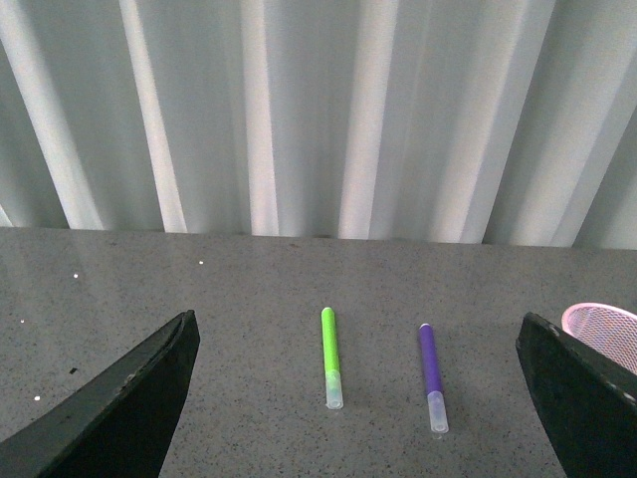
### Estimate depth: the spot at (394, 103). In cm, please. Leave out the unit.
55.0

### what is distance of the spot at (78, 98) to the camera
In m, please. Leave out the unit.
0.556

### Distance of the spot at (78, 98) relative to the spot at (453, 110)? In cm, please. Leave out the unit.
54.0

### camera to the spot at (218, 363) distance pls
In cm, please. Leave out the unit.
43.1

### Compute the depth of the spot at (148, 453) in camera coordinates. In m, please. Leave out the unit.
0.078

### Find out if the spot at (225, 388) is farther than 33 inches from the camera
nope

